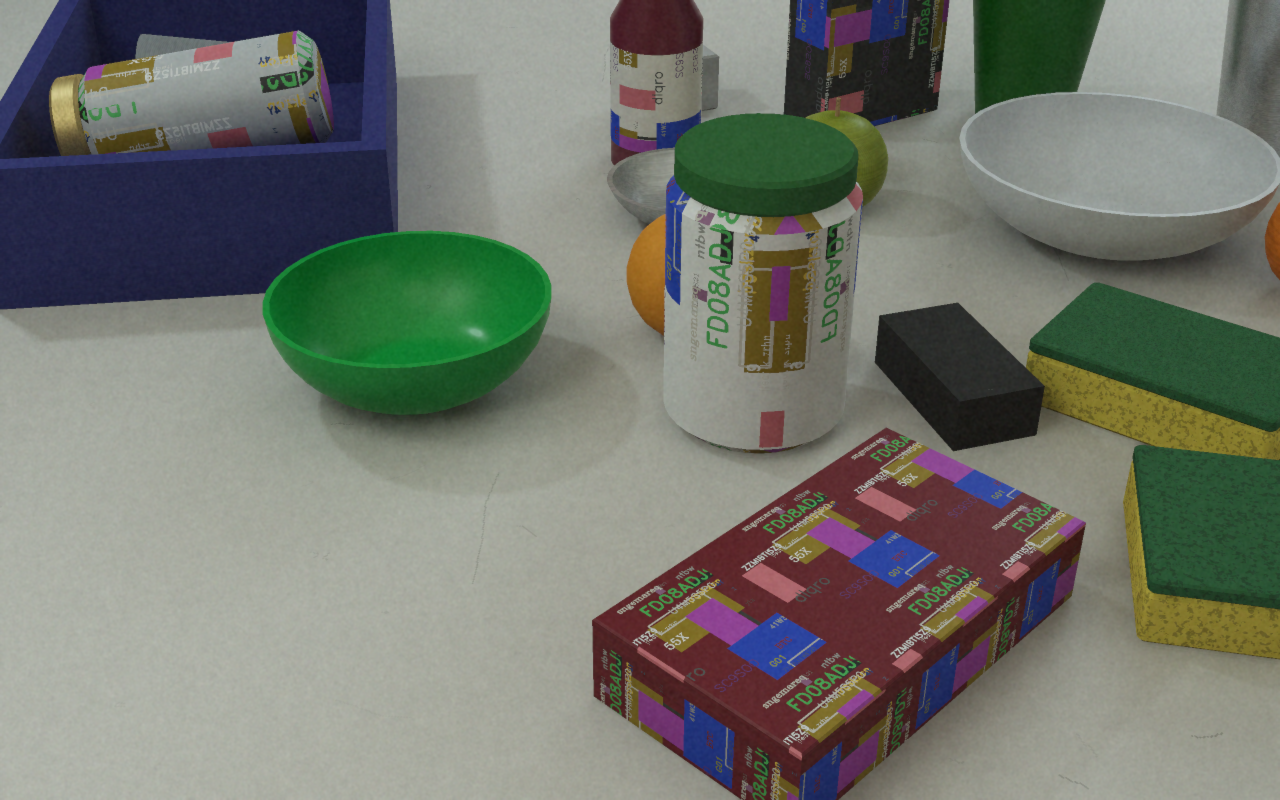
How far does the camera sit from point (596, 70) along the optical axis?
1.053 metres

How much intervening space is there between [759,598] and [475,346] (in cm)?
25.4

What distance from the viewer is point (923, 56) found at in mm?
963

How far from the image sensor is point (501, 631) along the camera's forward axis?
1.839 feet

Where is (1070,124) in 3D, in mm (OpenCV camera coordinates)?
(251, -161, 893)

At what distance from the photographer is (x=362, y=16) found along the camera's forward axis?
1.001m

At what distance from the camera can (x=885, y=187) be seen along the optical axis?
89.1 cm

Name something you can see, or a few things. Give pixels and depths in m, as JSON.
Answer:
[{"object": "box", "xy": [835, 619], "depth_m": 0.512}, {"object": "sponge", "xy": [1161, 374], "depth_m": 0.653}]

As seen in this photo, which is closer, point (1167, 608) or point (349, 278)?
point (1167, 608)

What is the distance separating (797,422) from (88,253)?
365mm

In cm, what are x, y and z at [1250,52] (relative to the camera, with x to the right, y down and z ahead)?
(35.4, -20.1, 88.6)

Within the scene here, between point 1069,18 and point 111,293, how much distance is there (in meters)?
0.566

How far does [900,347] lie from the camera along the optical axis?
0.693 metres

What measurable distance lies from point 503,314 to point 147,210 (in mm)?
185

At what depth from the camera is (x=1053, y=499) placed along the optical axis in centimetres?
63.1

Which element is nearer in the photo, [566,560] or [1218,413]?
[566,560]

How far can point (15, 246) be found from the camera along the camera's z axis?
748mm
